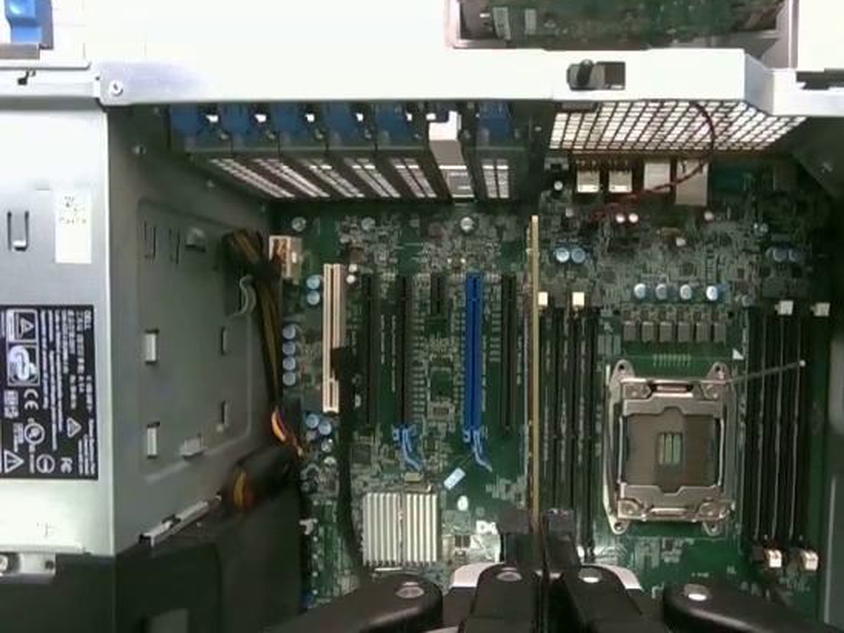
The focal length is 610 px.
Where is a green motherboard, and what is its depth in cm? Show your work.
Position in the image: (681, 291)
Endpoints: (288, 391), (825, 385)
Size in pixels = √((825 − 288)² + (391 − 385)²) = 537 px
Physical size ≈ 31.8 cm
Depth = focal length × physical size ÷ size in pixels = 610 × 31.8 ÷ 537 = 36.1 cm
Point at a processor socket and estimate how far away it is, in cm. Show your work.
Position in the image: (667, 426)
Endpoints: (670, 378), (670, 520)
Size in pixels = 520 − 378 = 142 px
Physical size ≈ 8.3 cm
Depth = focal length × physical size ÷ size in pixels = 610 × 8.3 ÷ 142 = 35.7 cm
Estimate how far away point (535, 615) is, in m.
0.095
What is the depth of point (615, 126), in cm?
28.2
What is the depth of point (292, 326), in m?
0.357
